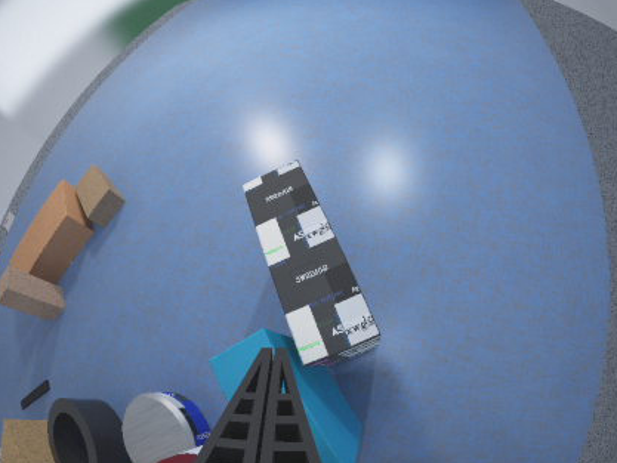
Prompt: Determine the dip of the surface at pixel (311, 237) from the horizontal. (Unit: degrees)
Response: 0°.

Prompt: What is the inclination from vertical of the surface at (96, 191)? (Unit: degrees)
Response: 89°.

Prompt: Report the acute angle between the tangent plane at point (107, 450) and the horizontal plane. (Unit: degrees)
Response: 90°.

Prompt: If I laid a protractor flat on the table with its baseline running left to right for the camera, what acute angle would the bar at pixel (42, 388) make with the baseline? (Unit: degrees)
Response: 30°.

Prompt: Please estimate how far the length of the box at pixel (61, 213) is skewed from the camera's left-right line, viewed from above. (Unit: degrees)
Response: 43°.

